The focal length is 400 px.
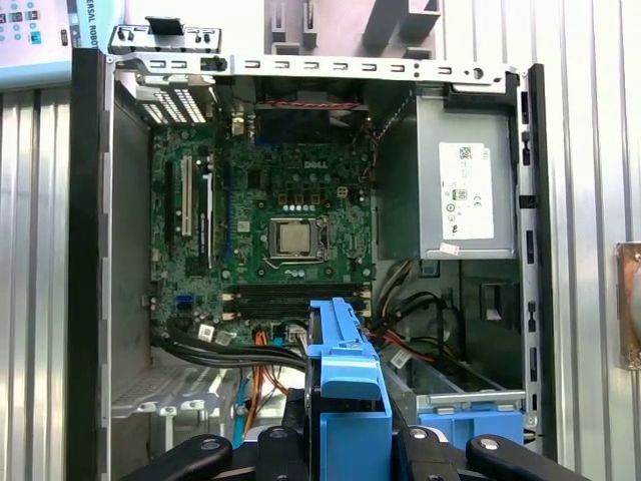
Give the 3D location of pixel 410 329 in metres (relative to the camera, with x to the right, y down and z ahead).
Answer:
(0.103, 0.097, 0.458)

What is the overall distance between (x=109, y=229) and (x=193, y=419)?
0.152 meters

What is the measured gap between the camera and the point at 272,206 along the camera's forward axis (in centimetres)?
44.2

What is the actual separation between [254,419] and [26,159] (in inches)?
14.94

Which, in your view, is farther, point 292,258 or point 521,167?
point 292,258

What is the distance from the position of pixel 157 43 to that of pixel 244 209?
0.587ft

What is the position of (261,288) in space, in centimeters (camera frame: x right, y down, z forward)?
(-6.4, 4.7, 43.4)

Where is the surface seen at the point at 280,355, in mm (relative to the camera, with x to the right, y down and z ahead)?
(-38, 105, 378)

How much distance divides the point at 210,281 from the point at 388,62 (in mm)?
280

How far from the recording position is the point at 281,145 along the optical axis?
1.464 feet

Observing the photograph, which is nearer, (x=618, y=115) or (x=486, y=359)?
(x=486, y=359)

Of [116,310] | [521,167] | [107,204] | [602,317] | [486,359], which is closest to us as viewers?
[107,204]

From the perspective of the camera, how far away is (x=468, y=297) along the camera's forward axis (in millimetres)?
445

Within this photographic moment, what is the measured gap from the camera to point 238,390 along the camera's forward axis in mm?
382

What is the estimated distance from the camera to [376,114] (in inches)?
14.83

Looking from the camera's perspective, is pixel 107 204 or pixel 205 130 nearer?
pixel 107 204

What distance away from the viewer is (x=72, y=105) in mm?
278

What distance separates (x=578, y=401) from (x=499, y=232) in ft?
1.043

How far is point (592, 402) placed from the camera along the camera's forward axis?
0.488 m

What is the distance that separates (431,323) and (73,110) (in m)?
0.401

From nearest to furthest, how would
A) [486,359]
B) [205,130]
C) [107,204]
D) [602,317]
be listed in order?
[107,204] → [486,359] → [205,130] → [602,317]

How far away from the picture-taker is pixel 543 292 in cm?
30.4

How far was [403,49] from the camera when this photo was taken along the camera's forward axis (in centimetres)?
47.8
